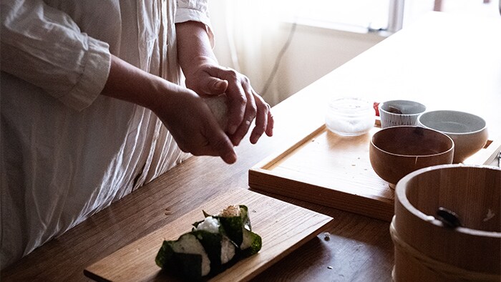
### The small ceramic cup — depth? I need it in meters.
1.73 m

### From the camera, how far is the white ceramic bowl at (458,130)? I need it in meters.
1.67 m

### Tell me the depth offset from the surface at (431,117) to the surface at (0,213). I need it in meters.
-0.25 m

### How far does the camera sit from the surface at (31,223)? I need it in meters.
1.46 m

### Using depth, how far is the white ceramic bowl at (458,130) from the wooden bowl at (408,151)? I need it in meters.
0.15 m

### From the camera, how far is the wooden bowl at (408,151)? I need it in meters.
1.55 m

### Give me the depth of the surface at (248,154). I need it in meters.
1.72 m

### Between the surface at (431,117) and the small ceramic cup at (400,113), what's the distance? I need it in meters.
0.07 m

